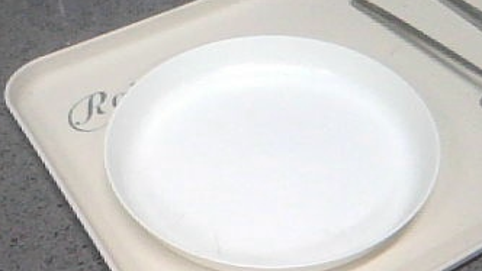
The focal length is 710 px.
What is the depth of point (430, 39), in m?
0.466
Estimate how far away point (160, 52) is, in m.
0.471
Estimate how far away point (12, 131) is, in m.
0.430
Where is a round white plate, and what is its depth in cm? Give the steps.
Location: (275, 155)
Edges: (105, 156), (437, 156)
Apparent span = 437 − 105 = 332 px
Actual span ≈ 18.0 cm
Depth = focal length × actual span ÷ apparent span = 710 × 18.0 ÷ 332 = 38.5 cm
